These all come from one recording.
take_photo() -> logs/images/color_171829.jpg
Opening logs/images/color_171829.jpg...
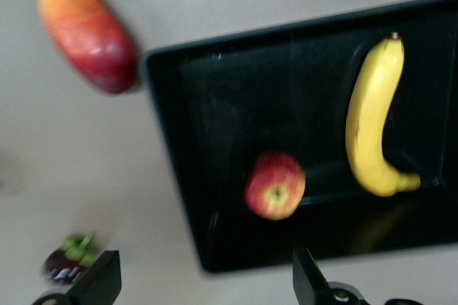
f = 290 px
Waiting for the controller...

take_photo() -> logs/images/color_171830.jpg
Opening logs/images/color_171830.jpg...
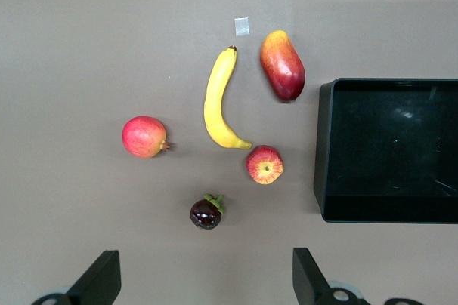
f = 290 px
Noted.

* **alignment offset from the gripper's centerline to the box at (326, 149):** right by 17.5 cm and up by 2.8 cm
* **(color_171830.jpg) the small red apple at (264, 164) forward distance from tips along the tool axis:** 35.8 cm
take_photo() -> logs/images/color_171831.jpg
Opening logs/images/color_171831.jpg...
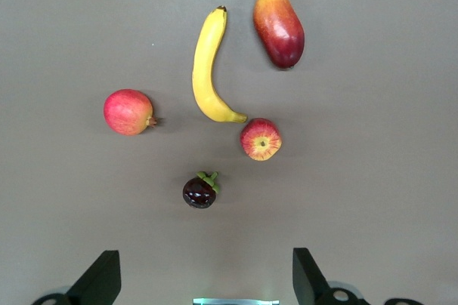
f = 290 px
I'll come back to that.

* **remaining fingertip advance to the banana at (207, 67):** 32.0 cm
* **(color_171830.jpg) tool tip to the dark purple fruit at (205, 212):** 39.9 cm
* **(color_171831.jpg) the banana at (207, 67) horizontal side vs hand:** left
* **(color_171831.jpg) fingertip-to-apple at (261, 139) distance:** 32.7 cm
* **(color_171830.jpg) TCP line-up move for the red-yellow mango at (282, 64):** right by 10.2 cm and up by 16.8 cm
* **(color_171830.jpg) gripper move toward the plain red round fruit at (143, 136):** left by 13.5 cm, up by 4.7 cm and forward by 35.3 cm
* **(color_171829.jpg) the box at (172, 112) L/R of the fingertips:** left
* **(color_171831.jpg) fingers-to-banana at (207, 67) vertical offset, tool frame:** up by 15.9 cm
